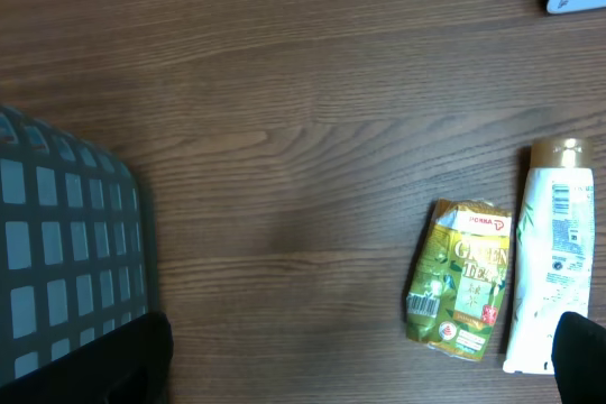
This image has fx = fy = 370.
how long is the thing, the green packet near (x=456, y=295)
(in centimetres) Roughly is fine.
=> About 13 centimetres
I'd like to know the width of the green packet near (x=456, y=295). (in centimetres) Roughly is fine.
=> About 7 centimetres
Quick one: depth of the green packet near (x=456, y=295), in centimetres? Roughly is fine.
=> About 31 centimetres
